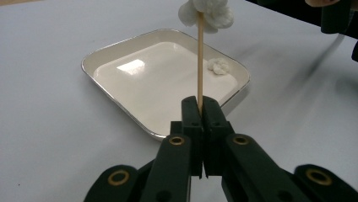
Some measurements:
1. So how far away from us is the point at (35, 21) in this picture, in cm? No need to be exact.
28 cm
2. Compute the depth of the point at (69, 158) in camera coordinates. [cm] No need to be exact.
14 cm
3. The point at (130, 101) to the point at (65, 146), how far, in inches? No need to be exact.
3 in
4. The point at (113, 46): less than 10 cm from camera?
no
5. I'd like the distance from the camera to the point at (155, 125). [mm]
166 mm
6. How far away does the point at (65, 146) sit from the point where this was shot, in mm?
143 mm
